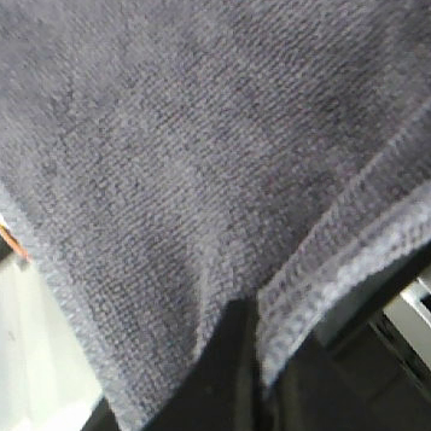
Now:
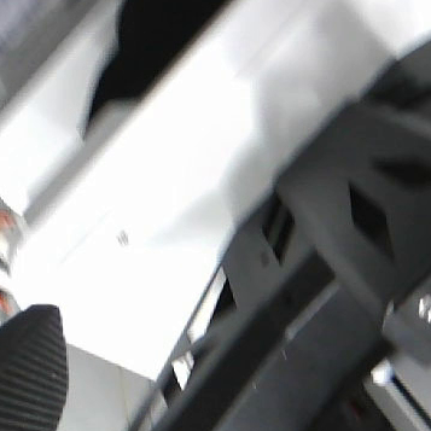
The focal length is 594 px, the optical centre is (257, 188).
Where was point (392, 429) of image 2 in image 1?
[418, 358]
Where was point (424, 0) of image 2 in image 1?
out of view
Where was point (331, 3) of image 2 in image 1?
out of view
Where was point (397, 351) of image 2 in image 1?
out of view
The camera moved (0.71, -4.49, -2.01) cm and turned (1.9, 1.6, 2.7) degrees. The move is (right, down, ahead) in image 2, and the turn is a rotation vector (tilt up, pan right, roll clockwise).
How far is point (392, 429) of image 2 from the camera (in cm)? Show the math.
Same point in image 1: (418, 358)
Lens distortion: small
Without the rotation = (418, 358) rotated by (-1.9, -1.6, -2.7) degrees = (410, 371)
Disparity in y = 371 - 429 = -58 px
Pixels from centre = 371 - 188 = 183 px
Depth = (focal length × move down - pixels from centre × move ahead) / disparity = (594 × (-4.49) - 183 × (-2.01)) / (-58) = (-2667.06 - (-367.83)) / (-58) = -2299.23 / (-58) = 39.6 cm
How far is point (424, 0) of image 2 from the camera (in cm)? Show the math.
Same point in image 1: out of view, so can't triangulate
Estimated depth ≈ 41.4 cm
